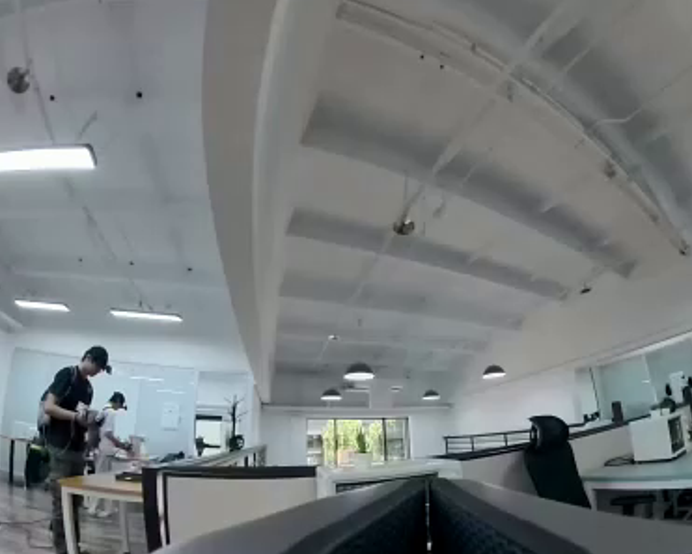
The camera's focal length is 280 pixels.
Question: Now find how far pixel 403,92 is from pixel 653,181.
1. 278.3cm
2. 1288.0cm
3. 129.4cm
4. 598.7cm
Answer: 1

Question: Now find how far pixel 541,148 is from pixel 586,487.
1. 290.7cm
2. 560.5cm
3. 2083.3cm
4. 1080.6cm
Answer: 1

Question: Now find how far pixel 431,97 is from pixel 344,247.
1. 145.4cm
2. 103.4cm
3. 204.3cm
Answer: 3

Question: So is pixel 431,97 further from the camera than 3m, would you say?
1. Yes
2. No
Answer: 2

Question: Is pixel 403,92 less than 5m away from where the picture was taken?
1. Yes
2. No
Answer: 1

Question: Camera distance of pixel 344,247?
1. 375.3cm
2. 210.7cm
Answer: 1

